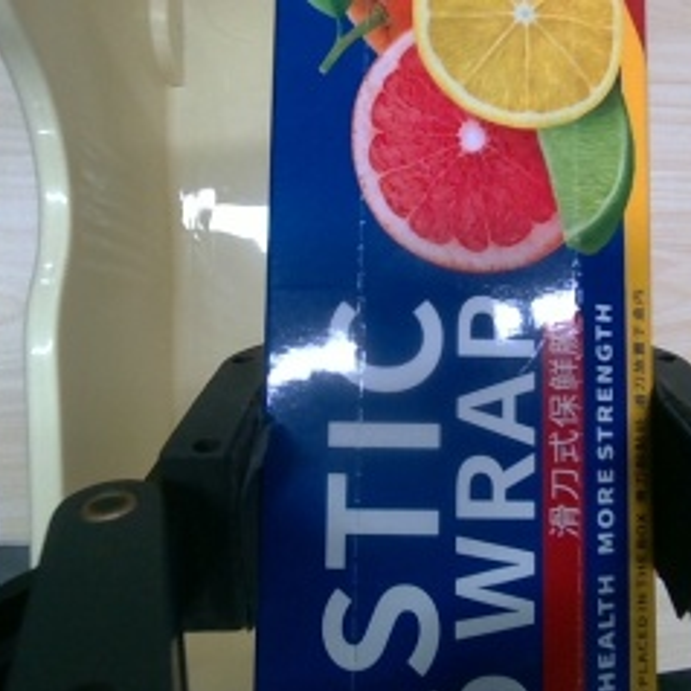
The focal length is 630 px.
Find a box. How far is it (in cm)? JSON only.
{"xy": [457, 544], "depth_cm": 8.1}
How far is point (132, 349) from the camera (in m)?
0.27
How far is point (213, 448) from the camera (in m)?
0.07
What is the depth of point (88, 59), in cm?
23.7
